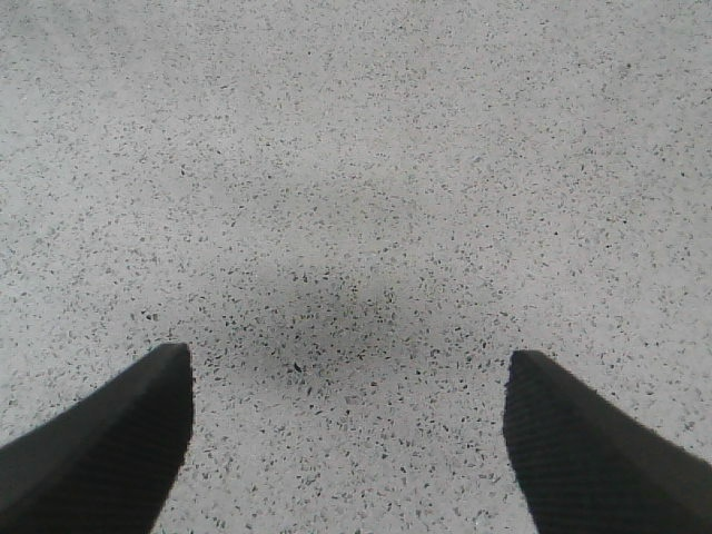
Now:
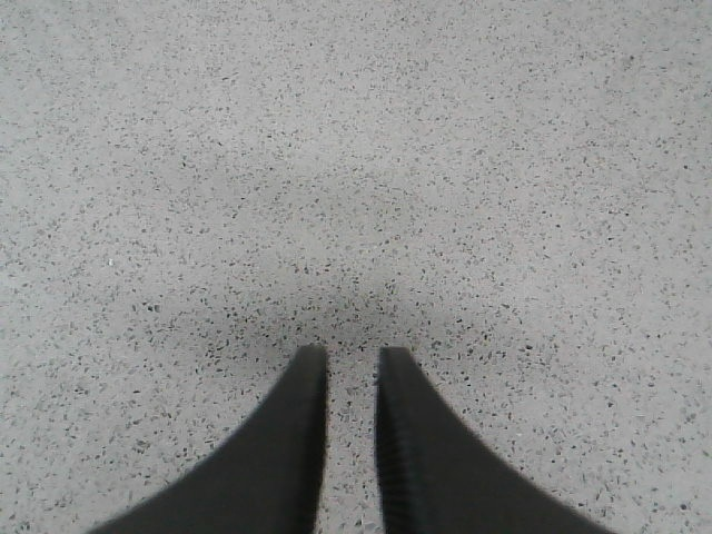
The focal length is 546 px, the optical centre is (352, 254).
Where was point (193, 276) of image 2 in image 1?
[191, 284]
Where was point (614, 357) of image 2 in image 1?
[613, 365]
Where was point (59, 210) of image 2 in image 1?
[58, 219]
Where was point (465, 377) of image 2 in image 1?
[464, 386]
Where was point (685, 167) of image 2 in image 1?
[683, 174]
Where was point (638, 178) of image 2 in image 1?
[635, 186]
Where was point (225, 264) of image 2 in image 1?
[223, 272]
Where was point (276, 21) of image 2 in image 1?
[275, 30]
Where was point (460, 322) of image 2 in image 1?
[458, 330]
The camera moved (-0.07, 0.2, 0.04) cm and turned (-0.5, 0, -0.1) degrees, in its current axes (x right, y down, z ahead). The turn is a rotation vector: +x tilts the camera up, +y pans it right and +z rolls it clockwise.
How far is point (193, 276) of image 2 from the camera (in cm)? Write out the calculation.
Match in image 1: (191, 284)
Lens distortion: small
Corrected for the turn = (191, 284) rotated by (0.5, 0, 0.1) degrees = (191, 279)
Shift in y = 279 - 276 = 3 px, too small to triangulate
Depth by eye ≈ 30.4 cm
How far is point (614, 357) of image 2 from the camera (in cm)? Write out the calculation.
Match in image 1: (613, 365)
Lens distortion: small
Corrected for the turn = (613, 365) rotated by (0.5, 0, 0.1) degrees = (612, 361)
Shift in y = 361 - 357 = 4 px, too small to triangulate
Depth by eye ≈ 28.2 cm
